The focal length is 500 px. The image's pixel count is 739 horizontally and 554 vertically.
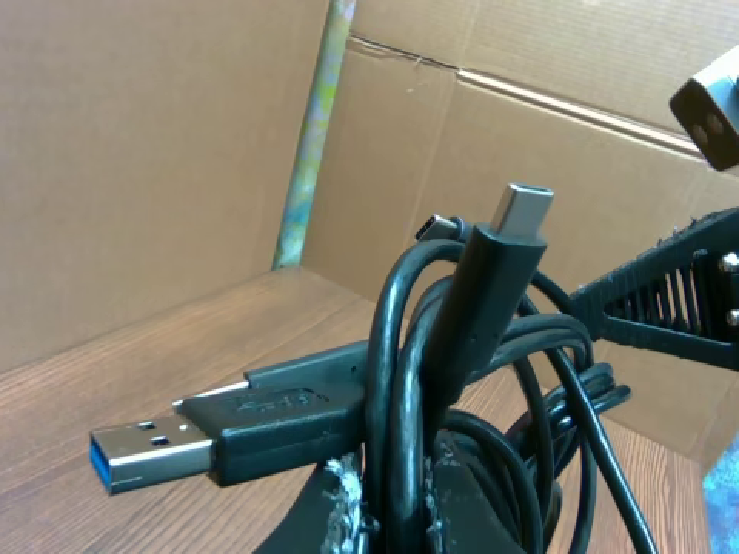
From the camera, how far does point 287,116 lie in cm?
83.4

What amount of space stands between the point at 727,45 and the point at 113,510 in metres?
0.868

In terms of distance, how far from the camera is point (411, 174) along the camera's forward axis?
0.862m

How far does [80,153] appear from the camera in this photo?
56.9 centimetres

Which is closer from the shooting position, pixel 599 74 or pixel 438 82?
pixel 599 74

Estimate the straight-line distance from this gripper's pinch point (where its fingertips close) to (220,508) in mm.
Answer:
477

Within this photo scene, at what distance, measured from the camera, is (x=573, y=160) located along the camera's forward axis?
2.376ft

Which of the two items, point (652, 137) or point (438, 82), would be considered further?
point (438, 82)

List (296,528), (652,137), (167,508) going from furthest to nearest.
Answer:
1. (652,137)
2. (167,508)
3. (296,528)

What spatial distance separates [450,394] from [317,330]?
2.476ft

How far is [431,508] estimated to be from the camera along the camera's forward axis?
6.9cm

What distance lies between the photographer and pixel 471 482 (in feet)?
0.231

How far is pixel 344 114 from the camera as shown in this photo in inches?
35.49

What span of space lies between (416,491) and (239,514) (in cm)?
48.8

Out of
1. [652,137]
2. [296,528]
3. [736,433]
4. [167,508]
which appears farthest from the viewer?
[736,433]

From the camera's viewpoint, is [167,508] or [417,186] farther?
[417,186]

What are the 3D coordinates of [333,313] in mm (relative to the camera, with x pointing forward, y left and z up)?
(902, 63, -64)

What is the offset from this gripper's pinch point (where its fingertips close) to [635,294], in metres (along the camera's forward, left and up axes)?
(0.107, -0.106, 0.026)

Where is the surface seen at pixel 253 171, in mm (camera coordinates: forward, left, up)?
(825, 186, 171)

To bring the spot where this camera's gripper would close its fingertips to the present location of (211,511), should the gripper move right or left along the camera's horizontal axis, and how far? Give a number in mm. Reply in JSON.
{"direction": "left", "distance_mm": 159}

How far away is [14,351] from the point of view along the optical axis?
0.603 metres

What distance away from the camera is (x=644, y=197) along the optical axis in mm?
690

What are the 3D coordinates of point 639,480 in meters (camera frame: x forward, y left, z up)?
(0.682, -0.385, -0.291)

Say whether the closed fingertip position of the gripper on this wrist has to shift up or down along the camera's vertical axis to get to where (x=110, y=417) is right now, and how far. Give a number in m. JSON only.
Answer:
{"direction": "down", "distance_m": 0.123}

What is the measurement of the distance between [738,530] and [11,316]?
1.073 m

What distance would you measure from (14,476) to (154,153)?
38.4 centimetres

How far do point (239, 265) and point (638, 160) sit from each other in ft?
2.170
